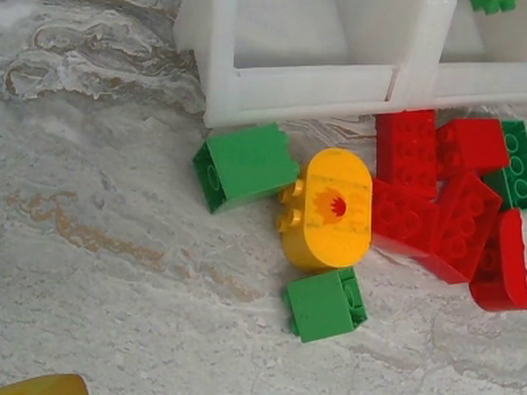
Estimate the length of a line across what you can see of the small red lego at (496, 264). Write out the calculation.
True size ≈ 5.1 cm
Edges: (493, 230), (502, 311)
Apparent size = sqrt((502 - 493)^2 + (311 - 230)^2) = 81 px
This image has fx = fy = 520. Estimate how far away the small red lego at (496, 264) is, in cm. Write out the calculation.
Distance = focal length * true size / apparent size = 520 * 5.1 / 81 = 32.7 cm
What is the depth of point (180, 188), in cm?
26.4
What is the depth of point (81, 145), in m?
0.25
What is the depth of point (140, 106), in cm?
26.4
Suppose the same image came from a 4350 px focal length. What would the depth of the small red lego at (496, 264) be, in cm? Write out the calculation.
Distance = focal length * true size / apparent size = 4350 * 5.1 / 81 = 273.9 cm
